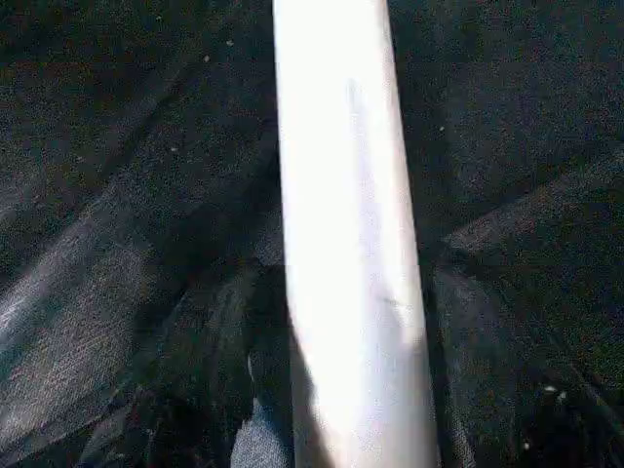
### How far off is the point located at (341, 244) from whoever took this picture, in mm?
Approximately 84 mm.

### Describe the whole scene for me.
A long, smooth white piece, like a tube or bar, runs from the top of the view to the bottom. Behind it is black, creased material with a few pale specks. Strong light makes much of the white piece look washed out, while its lower part is partly in shadow.

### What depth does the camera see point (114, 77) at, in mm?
Its depth is about 129 mm.

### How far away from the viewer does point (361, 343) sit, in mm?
Its depth is about 81 mm.

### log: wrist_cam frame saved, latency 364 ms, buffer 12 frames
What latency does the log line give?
The log line gives a latency of 364 ms.

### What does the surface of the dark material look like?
It is wrinkled and creased, with a few small pale specks scattered on it.

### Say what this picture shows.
It shows a long white tube-like piece in front of dark, wrinkled material.

